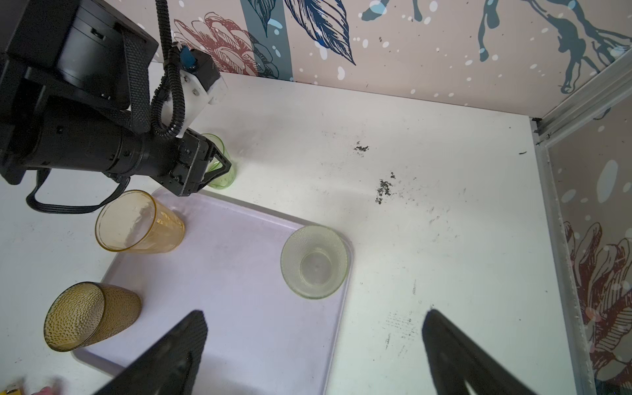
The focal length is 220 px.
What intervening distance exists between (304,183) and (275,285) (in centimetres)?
17.5

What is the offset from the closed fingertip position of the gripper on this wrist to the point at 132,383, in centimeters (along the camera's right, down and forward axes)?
(-4.8, -0.3, -3.5)

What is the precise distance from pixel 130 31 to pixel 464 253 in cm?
47.7

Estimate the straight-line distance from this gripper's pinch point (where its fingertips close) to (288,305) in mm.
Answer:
278

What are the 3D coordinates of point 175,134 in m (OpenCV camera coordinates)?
(-0.136, -0.054, 0.217)

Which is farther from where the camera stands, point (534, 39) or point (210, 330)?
point (534, 39)

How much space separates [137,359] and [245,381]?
0.320 m

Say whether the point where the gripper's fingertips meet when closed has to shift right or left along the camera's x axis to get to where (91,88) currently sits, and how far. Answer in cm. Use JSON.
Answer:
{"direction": "left", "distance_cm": 15.5}

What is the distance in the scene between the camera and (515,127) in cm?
45.3

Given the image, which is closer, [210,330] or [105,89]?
[105,89]

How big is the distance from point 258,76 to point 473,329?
2.007ft

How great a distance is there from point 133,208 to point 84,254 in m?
0.147

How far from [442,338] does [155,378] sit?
0.312 feet

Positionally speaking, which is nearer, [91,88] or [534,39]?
[91,88]

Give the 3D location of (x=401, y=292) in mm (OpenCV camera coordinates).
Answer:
(137, 145, 350)

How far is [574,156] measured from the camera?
426 mm

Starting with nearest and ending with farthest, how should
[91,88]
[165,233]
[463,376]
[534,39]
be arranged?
[463,376]
[91,88]
[165,233]
[534,39]

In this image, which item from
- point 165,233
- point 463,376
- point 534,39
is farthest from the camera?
point 534,39

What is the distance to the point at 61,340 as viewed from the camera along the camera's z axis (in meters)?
0.277

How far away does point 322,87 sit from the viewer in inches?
20.00

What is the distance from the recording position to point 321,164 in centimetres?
43.6

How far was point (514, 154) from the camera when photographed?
0.432 meters

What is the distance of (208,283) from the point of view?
360mm

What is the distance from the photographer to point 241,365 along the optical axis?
319 millimetres

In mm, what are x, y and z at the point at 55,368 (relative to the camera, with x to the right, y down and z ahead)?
(-384, 242, 327)

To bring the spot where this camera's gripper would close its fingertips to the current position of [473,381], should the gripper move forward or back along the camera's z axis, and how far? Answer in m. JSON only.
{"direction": "back", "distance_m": 0.028}

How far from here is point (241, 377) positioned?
0.314m
